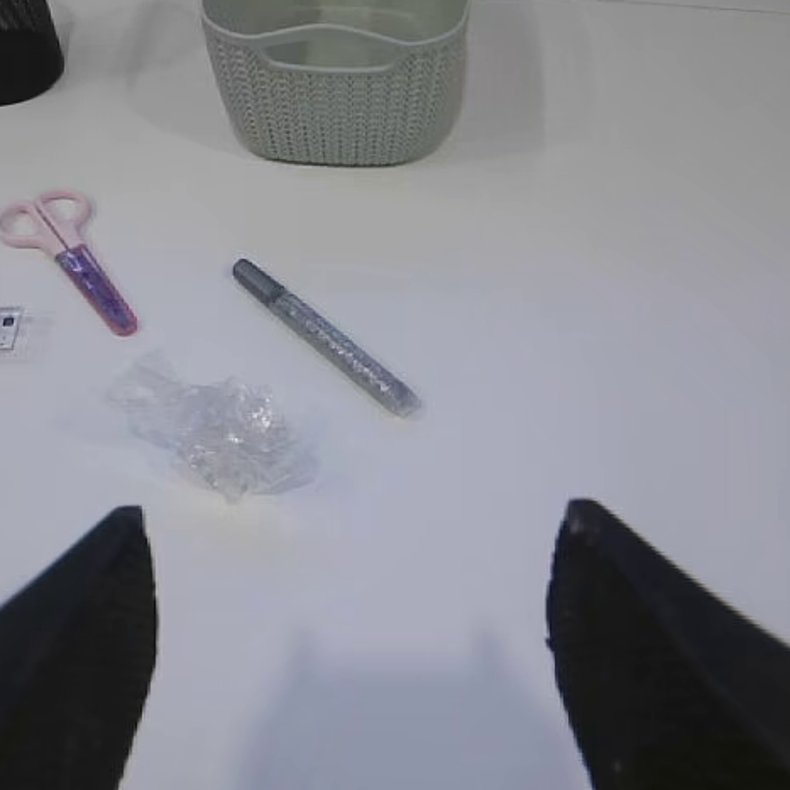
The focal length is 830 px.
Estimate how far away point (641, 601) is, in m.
0.09
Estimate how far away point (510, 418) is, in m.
0.40
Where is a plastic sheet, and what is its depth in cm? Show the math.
Location: (215, 425)
Edges: (184, 469), (246, 386)
Size in pixels = sqrt((246 - 184)**2 + (469 - 386)**2) = 104 px
Real size ~ 5.1 cm
Distance = focal length * real size / size in pixels = 830 * 5.1 / 104 = 40.7 cm
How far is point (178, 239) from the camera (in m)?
0.48
